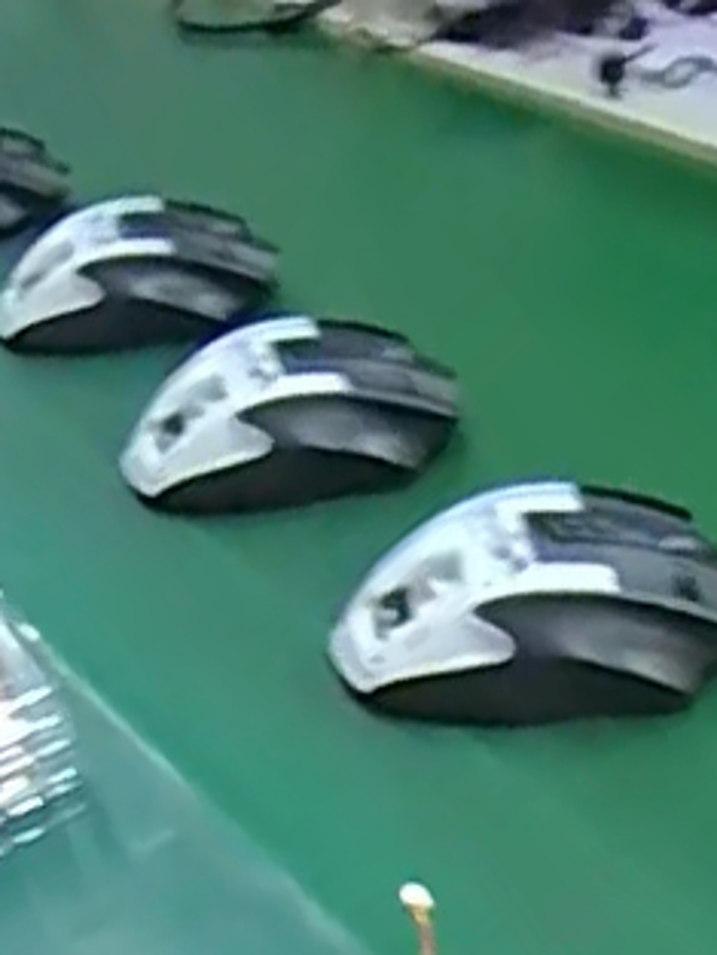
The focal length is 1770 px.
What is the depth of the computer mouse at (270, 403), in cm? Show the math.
Edges: (119, 458), (462, 410)
True size ≈ 11.9 cm
Size in pixels = sqrt((462 - 119)^2 + (458 - 410)^2) = 346 px
Distance = focal length * true size / size in pixels = 1770 * 11.9 / 346 = 60.9 cm
